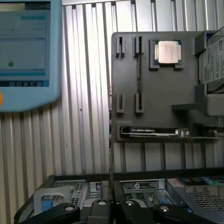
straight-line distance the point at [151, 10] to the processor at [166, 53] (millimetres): 99
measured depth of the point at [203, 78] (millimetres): 374
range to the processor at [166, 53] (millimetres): 383
